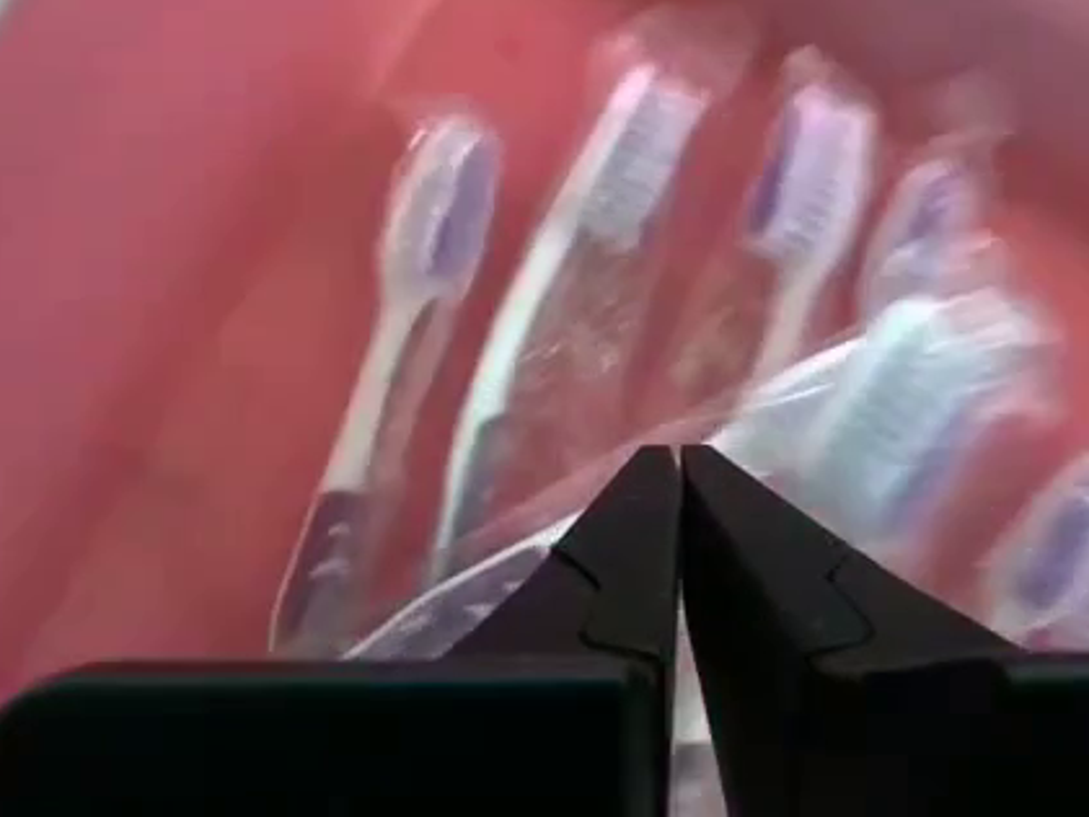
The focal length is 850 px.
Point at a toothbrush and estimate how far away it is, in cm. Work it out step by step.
Pixel: (430, 246)
Endpoints: (320, 641), (466, 118)
Span in pixels = √((466 - 320)² + (641 - 118)²) = 543 px
True span ≈ 8.8 cm
Depth = focal length × true span / span in pixels = 850 × 8.8 / 543 = 13.8 cm
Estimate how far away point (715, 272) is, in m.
0.140
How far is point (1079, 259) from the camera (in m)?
0.144
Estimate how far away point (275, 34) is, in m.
0.148
